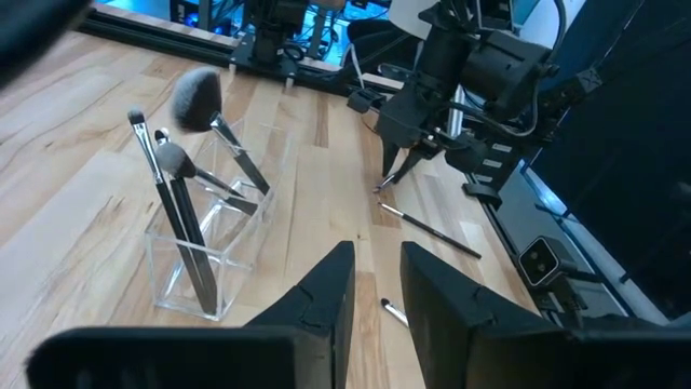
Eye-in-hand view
From the end effector's own viewpoint, up or down to point at the dark-handled brush seen at (198, 98)? Answer in JSON.
=> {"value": "up"}
For a straight-on approach to the silver ferrule seen at (140, 128), what lateral and vertical repositioning does the gripper need first in inches? Answer in JSON. Positive means right and down.
=> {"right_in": -5.9, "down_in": -0.8}
Ignoring left-right and up-down, how far ahead of the fingers along the tool axis is the dark-handled brush seen at (198, 98) in inches? Answer in JSON.
=> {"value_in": 8.0}
Do we move right or left to line up with the dark-handled brush seen at (198, 98)? Answer in JSON.
=> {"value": "left"}
Measured only along the gripper's pointing direction, how far away from the fingertips is the silver ferrule seen at (140, 128) in inches? Answer in JSON.
=> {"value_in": 5.4}
